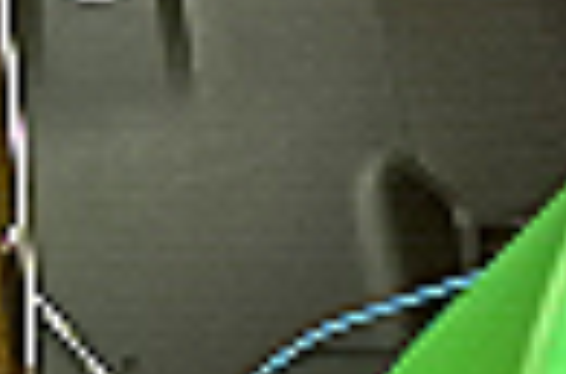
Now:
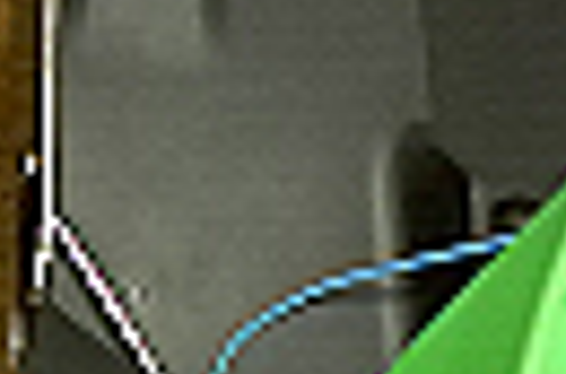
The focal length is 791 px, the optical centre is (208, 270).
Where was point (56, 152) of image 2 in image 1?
[33, 231]
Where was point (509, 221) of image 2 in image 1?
[493, 247]
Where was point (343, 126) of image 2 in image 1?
[320, 164]
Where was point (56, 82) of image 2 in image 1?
[24, 158]
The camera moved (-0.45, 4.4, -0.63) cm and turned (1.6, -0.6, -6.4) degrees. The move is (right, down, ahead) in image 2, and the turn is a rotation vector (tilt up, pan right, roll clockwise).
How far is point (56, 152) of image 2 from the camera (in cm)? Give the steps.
In image 1: (33, 231)
Lens distortion: small
With the camera's turn undone = (33, 231) rotated by (-1.6, 0.6, 6.4) degrees = (46, 234)
Parallax in y = 234 - 152 = 82 px
Pixels from centre = 234 - 270 = -36 px
Depth = (focal length · move down - pixels from centre · move ahead) / parallax = (791 · 4.4 - (-36) · (-0.63)) / 82 = (3480.4 - 22.68) / 82 = 3457.72 / 82 = 42.2 cm
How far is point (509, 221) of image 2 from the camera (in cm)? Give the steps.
In image 1: (493, 247)
Lens distortion: small
With the camera's turn undone = (493, 247) rotated by (-1.6, 0.6, 6.4) degrees = (502, 302)
Parallax in y = 302 - 221 = 81 px
Pixels from centre = 302 - 270 = 32 px
Depth = (focal length · move down - pixels from centre · move ahead) / parallax = (791 · 4.4 - 32 · (-0.63)) / 81 = (3480.4 - (-20.16)) / 81 = 3500.56 / 81 = 43.2 cm
